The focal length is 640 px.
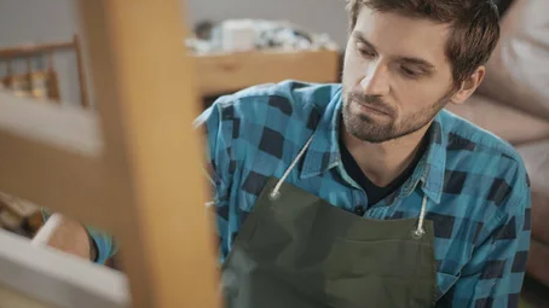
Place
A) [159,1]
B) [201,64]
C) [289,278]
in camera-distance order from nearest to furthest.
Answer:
[159,1] < [289,278] < [201,64]

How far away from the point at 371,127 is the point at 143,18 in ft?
2.59

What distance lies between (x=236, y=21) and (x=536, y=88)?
1279 millimetres

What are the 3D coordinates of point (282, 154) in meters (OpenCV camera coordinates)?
(0.01, 0.00, 1.08)

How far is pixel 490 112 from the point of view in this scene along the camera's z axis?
2530 mm

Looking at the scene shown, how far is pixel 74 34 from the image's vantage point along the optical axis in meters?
2.58

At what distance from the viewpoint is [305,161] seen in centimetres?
107

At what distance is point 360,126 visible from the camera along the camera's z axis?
3.36 ft

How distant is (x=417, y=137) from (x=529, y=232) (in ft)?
0.80

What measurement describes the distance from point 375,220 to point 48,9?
6.65ft

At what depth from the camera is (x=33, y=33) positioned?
2.59m

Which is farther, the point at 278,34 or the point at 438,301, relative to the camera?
the point at 278,34

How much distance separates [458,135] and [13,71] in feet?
6.79

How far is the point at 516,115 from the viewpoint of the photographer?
254 cm

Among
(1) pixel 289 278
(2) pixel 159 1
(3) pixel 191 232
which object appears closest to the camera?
(2) pixel 159 1

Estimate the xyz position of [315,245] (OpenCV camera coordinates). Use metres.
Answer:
(0.06, 0.15, 1.03)

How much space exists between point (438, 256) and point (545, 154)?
1261 mm

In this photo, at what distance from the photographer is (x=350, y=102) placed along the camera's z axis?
40.9 inches

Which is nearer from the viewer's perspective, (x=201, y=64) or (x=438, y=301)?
(x=438, y=301)

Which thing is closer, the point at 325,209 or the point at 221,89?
the point at 325,209

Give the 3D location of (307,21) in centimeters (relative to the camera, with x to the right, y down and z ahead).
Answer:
(16, -64, 308)

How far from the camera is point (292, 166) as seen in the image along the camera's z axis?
1069 mm

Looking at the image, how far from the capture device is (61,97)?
2.71 meters
